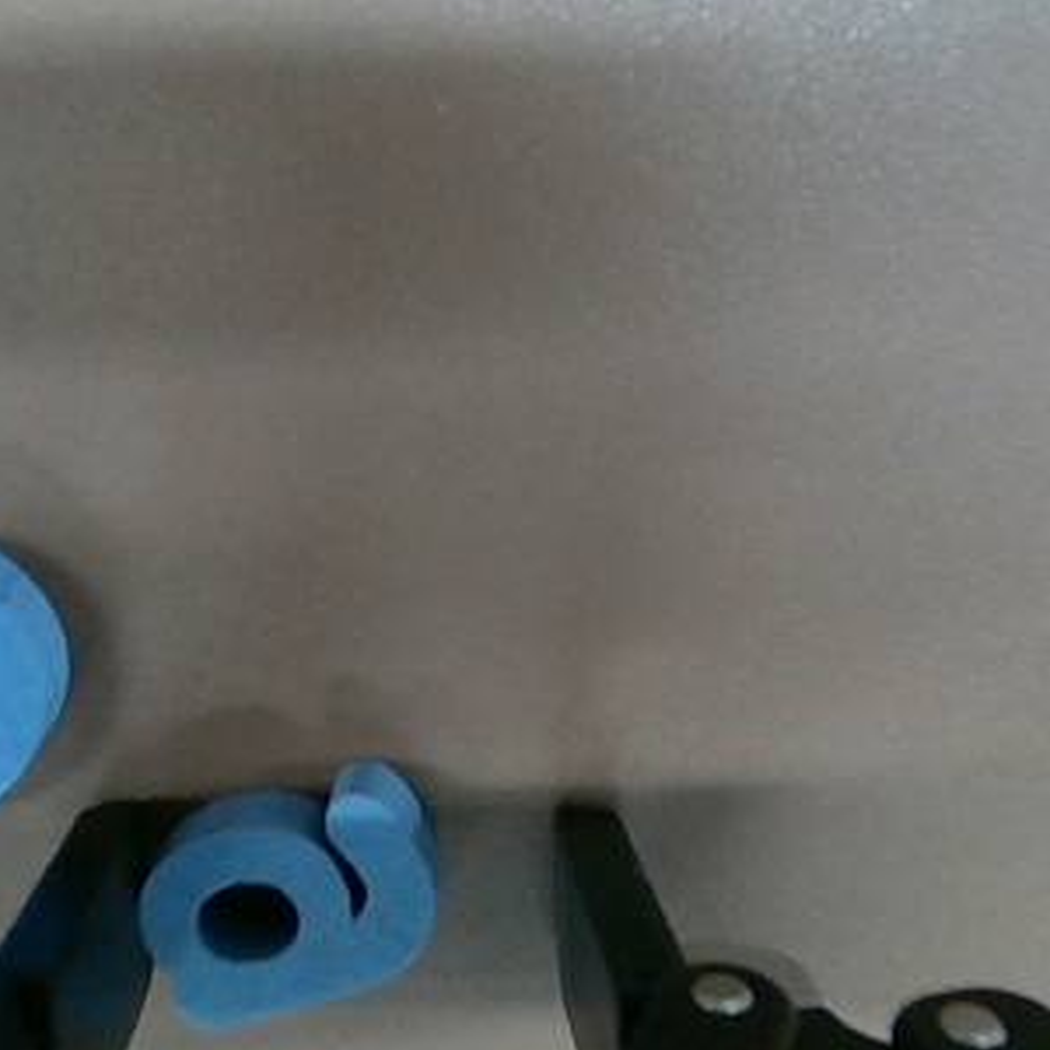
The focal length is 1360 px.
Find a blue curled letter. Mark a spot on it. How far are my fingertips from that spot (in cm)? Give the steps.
Where the fingertips would meet: pixel (356, 883), depth ≈ 16.4 cm
Blue curled letter: pixel (292, 890), depth ≈ 14.6 cm
Forward = object depth - fingertip depth = 14.6 - 16.4 = -1.8 cm
Right of the fingertips ≈ -0.6 cm
Down from the fingertips ≈ -0.6 cm
Total distance = √(forward² + right² + down²) = √((-1.8)² + (-0.6)² + (-0.6)²) = 2.0 cm
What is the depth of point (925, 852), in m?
0.152
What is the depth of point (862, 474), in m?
0.142
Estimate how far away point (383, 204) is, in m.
0.137
